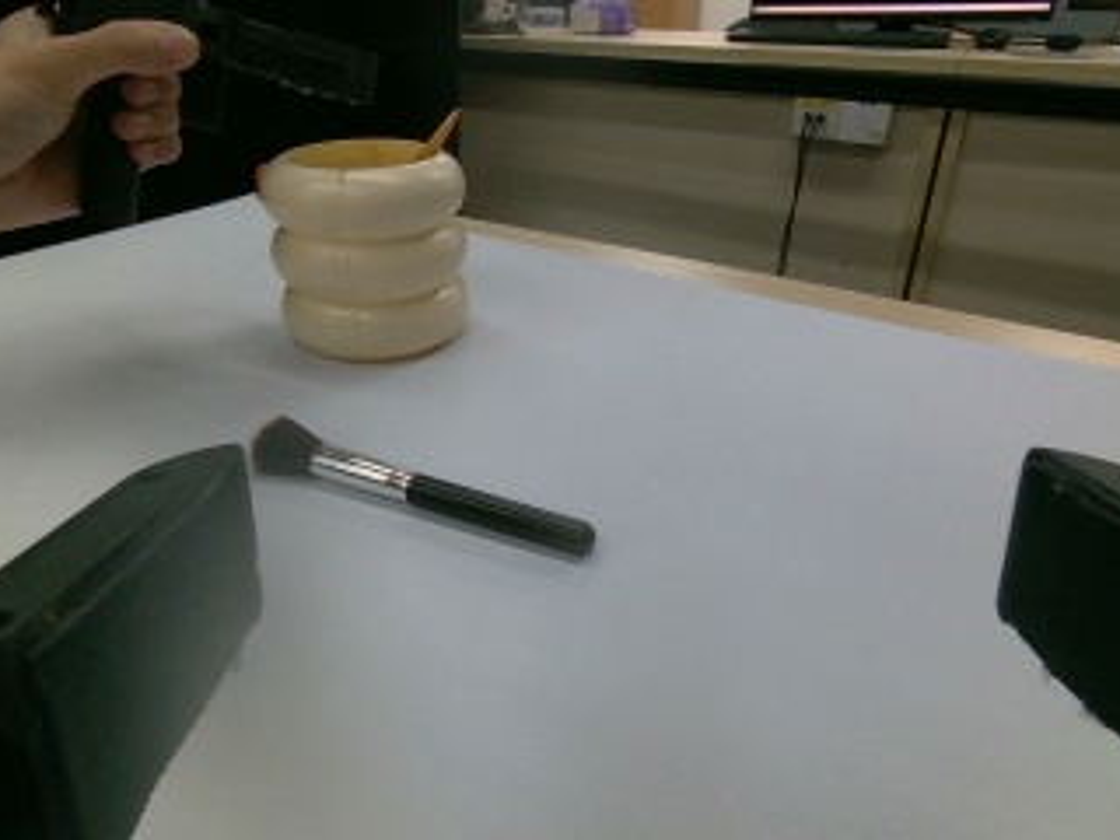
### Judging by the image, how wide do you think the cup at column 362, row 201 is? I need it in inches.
Roughly 3.7 in

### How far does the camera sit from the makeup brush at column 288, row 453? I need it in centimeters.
Roughly 31.3 cm

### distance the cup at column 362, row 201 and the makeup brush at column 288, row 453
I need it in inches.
Roughly 4.9 in

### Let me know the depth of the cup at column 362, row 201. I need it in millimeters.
Roughly 356 mm

